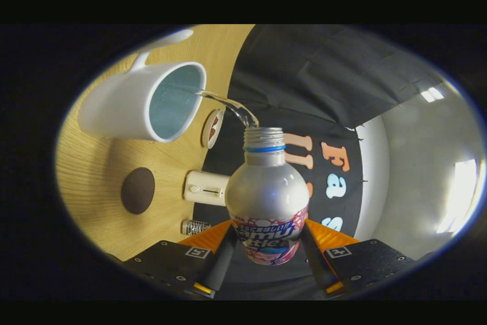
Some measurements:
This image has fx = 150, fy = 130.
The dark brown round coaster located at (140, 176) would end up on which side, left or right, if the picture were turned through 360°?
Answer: Left
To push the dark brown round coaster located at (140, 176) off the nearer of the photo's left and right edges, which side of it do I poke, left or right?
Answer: Right
